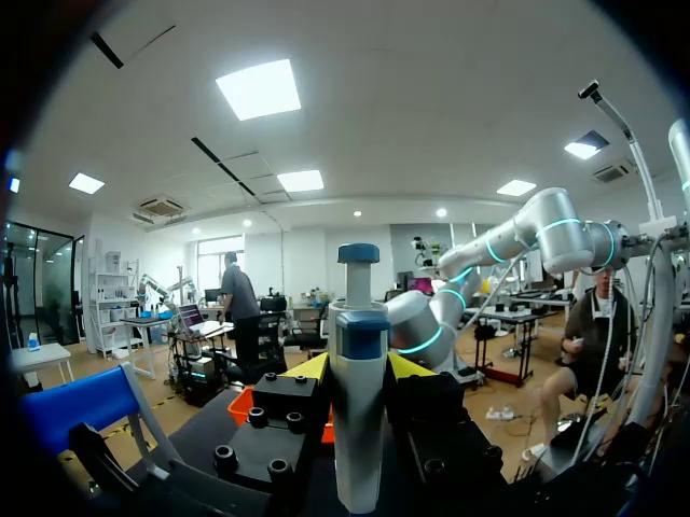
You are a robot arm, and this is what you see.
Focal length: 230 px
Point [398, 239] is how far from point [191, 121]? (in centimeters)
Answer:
497.0 centimeters
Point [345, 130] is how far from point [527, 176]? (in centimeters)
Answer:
303.0 centimeters
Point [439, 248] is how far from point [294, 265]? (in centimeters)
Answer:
366.8 centimeters
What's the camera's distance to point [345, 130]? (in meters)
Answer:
2.019 meters
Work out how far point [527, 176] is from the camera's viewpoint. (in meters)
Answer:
2.754 meters
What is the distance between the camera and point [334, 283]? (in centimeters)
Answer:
526.2 centimeters
